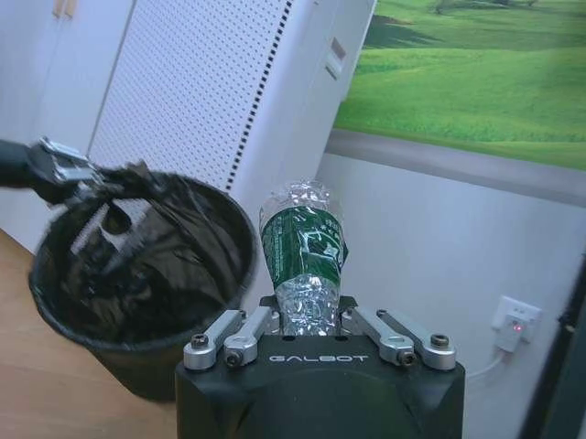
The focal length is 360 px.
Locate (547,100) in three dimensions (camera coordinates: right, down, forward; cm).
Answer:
(64.9, -30.8, 88.9)

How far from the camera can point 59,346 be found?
83.4cm

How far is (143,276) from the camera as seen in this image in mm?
462

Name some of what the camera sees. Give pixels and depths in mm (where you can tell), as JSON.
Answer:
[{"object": "wall socket", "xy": [513, 322], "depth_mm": 837}, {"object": "appliance", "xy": [202, 91], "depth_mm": 773}, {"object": "crumpled bottle", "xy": [302, 261]}, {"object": "trash bin", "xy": [137, 274], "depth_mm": 461}]

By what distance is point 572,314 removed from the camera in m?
0.714

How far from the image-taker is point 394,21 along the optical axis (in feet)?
3.704

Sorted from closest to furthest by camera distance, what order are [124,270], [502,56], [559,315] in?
[124,270] → [559,315] → [502,56]

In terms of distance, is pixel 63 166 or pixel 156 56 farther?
pixel 156 56

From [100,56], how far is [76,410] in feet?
3.138

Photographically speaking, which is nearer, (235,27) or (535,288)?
(235,27)

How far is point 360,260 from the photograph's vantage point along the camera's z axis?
109.0cm

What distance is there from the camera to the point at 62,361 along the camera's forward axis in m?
0.782

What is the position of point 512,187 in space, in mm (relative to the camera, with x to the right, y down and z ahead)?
(571, -88, 905)

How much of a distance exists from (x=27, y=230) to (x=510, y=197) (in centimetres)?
145.7

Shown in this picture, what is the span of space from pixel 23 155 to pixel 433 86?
102.6 centimetres

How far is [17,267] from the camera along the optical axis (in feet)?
3.821

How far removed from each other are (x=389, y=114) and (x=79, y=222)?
0.937 m

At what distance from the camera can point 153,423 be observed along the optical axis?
26.96 inches
